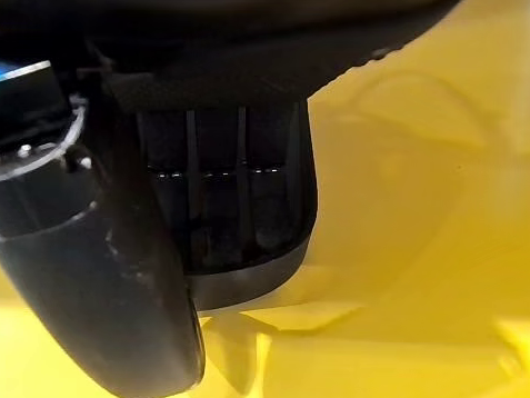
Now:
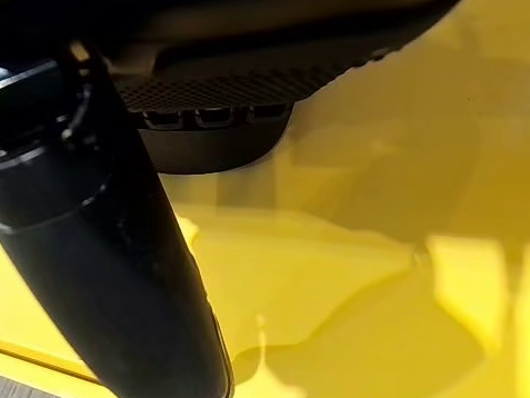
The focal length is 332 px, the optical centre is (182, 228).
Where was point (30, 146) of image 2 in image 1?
on the gripper
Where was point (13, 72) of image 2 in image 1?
on the gripper
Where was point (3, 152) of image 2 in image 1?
on the gripper
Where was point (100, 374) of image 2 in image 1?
on the gripper
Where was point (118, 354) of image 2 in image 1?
on the gripper
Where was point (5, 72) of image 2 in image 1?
on the gripper
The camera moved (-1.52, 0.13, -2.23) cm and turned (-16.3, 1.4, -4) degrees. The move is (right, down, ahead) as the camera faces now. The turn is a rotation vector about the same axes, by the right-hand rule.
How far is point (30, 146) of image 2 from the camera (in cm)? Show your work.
Same point in image 1: it moves with the camera, so can't triangulate
Depth ≈ 5.7 cm
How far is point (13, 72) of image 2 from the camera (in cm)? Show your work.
Same point in image 1: it moves with the camera, so can't triangulate
Depth ≈ 5.3 cm
